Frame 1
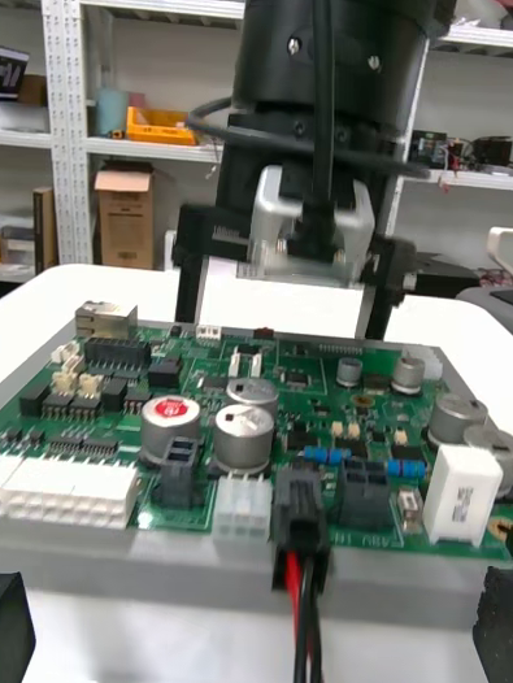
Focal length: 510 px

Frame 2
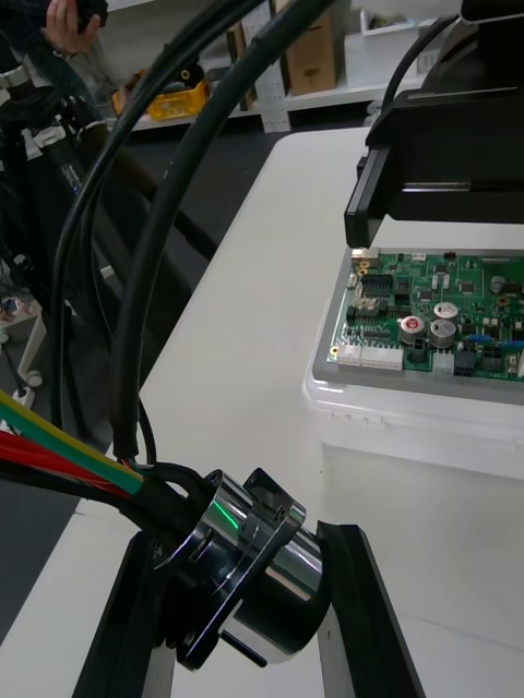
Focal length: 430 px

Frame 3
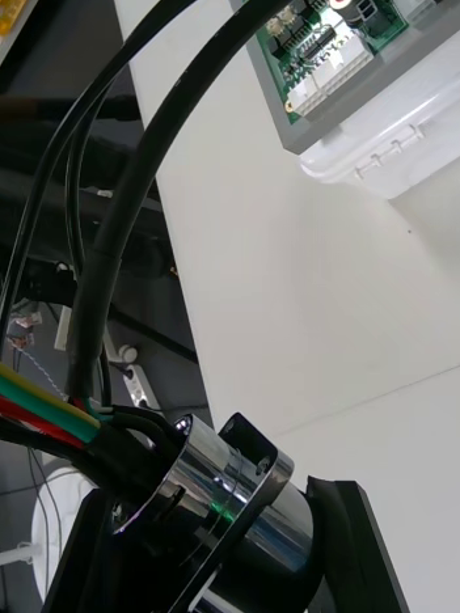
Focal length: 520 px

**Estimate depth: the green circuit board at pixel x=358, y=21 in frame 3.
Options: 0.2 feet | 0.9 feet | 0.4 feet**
0.9 feet

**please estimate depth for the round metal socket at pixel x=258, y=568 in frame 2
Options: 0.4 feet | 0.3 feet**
0.3 feet

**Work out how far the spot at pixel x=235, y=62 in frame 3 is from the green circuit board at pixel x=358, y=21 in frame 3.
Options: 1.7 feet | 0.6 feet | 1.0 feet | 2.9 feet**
1.0 feet

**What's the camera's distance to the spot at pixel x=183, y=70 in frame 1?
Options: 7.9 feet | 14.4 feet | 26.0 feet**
7.9 feet

